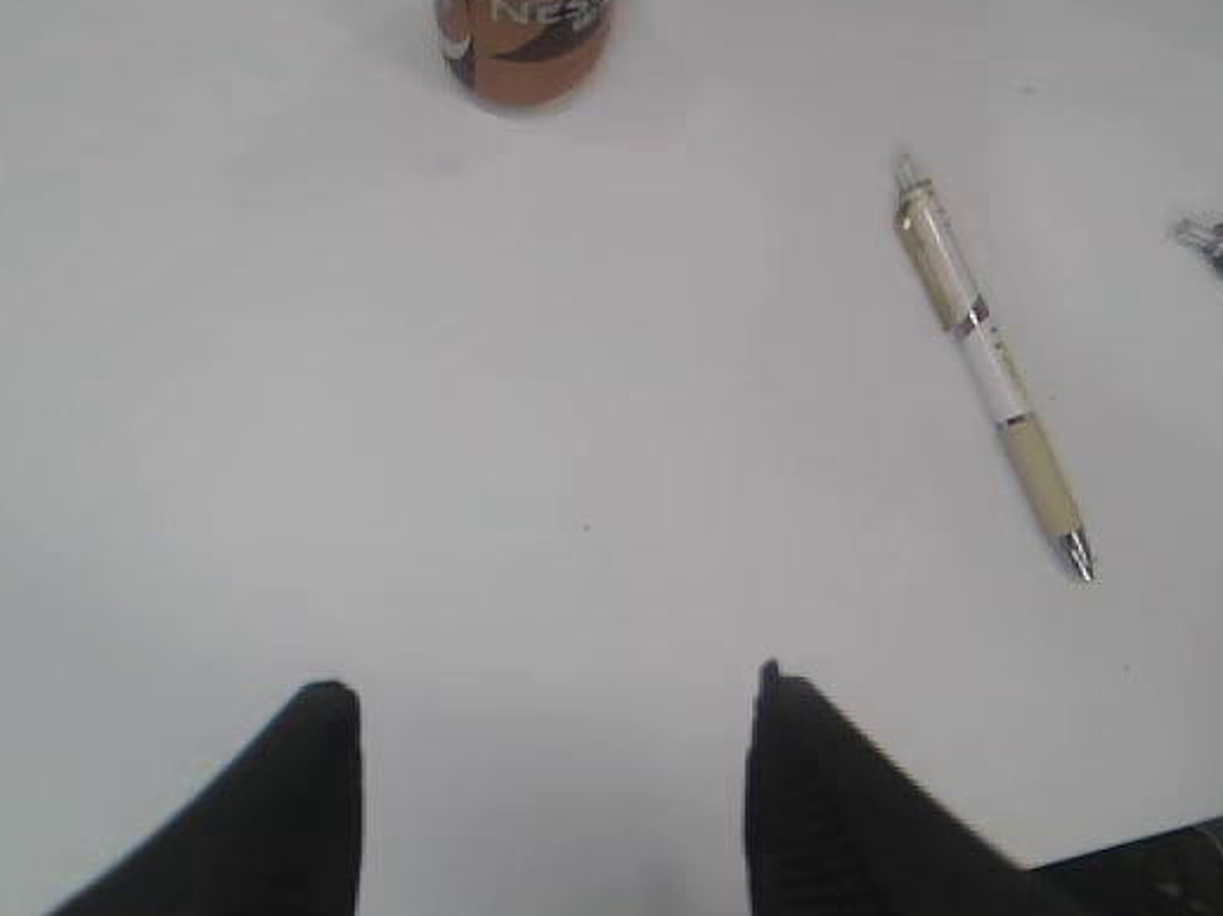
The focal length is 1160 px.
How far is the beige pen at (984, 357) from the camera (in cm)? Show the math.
Real size ≈ 14.8 cm
Edges: (896, 166), (1087, 581)
Apparent size = √((1087 - 896)² + (581 - 166)²) = 457 px
Distance from the camera = focal length · real size / apparent size = 1160 · 14.8 / 457 = 37.6 cm
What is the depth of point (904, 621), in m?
0.368
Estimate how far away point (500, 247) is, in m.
0.386
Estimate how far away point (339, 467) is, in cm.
37.2
